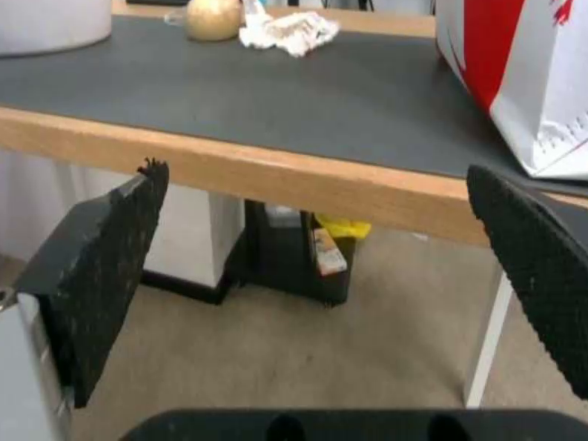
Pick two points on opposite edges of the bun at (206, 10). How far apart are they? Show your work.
True size ≈ 7.5 cm
Edges: (187, 10), (241, 10)
Size in pixels = 241 - 187 = 54 px
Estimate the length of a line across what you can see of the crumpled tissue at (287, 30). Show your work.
True size ≈ 12.1 cm
Edges: (245, 22), (332, 40)
Size in pixels = sqrt((332 - 245)^2 + (40 - 22)^2) = 89 px
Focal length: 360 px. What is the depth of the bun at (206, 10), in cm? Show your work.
Distance from the camera = focal length * true size / size in pixels = 360 * 7.5 / 54 = 50.0 cm
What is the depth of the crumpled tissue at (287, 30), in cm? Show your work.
Distance from the camera = focal length * true size / size in pixels = 360 * 12.1 / 89 = 48.9 cm
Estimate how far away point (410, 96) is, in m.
0.331
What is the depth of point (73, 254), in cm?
8.0
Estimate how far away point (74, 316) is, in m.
0.076
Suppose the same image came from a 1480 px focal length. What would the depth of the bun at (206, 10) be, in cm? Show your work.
Distance from the camera = focal length * true size / size in pixels = 1480 * 7.5 / 54 = 205.6 cm
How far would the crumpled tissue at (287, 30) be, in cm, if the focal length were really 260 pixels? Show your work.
Distance from the camera = focal length * true size / size in pixels = 260 * 12.1 / 89 = 35.3 cm
